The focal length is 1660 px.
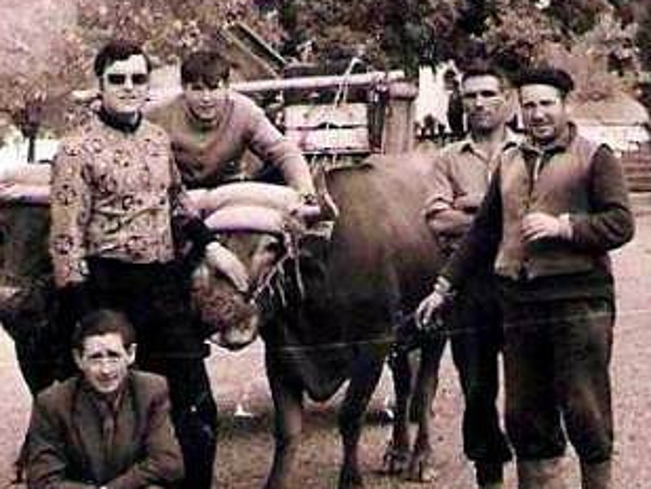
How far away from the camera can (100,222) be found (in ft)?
19.8

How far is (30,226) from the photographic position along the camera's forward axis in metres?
6.67

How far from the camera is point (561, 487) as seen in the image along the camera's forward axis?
6.80 metres

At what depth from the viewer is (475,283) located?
7106 millimetres

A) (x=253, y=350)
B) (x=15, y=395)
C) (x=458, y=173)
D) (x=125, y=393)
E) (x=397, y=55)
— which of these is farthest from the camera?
(x=397, y=55)

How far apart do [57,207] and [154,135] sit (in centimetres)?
46

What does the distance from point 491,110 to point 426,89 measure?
2586 cm

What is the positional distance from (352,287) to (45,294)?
5.12 ft

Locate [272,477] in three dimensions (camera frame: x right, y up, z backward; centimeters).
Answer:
(-23, -102, -730)

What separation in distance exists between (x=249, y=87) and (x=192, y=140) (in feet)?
8.20

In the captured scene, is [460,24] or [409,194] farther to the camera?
[460,24]

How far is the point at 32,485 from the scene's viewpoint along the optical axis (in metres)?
5.74

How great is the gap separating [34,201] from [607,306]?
2.32 m

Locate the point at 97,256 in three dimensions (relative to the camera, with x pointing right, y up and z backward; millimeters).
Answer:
(-829, -42, -6035)

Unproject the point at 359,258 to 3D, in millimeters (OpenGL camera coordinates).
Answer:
(154, -63, -7659)

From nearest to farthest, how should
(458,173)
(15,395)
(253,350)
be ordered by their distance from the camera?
(458,173) < (15,395) < (253,350)

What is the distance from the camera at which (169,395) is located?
6.13 metres

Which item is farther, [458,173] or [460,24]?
[460,24]

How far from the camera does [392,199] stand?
8266mm

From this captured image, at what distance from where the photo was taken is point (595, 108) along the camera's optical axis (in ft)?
134

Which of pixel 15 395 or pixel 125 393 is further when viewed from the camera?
pixel 15 395

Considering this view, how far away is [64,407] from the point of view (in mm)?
5873

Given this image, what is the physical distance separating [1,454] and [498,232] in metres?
3.40
